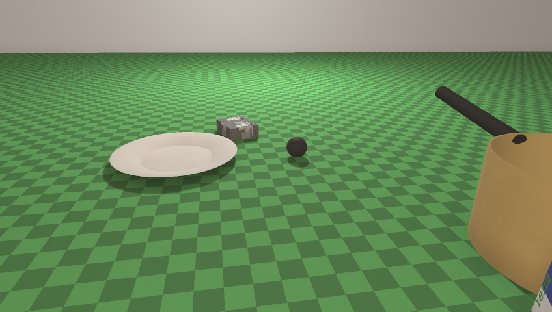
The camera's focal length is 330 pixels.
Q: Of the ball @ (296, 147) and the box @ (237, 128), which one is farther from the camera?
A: the box
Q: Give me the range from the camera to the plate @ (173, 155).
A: It's roughly 63.1 cm from the lens.
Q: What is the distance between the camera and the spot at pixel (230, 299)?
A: The depth is 31.1 cm.
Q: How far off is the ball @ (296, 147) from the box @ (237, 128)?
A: Best guess: 16.3 cm.
